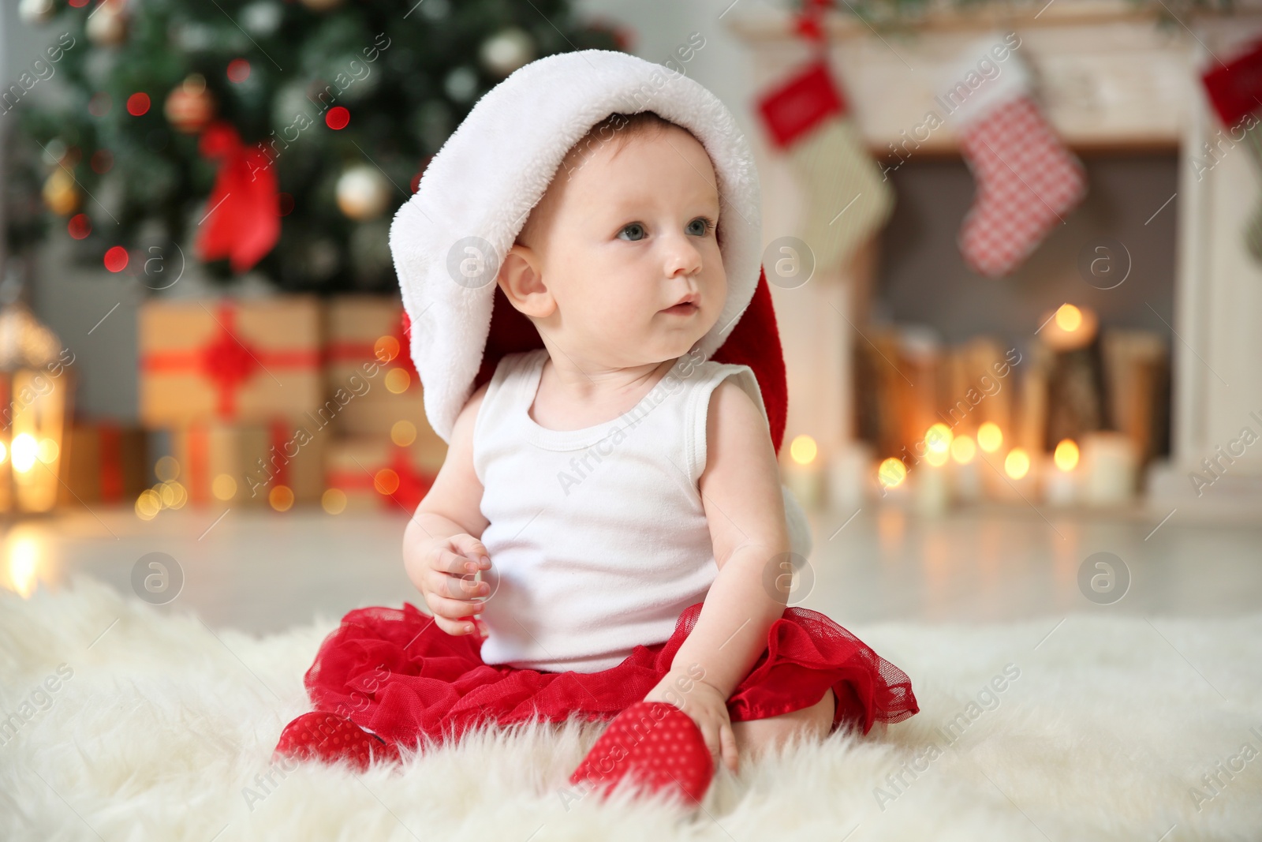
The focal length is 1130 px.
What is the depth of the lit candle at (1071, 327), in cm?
275.8
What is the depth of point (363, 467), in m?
2.48
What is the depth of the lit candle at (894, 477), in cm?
277.9
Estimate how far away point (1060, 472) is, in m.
2.59
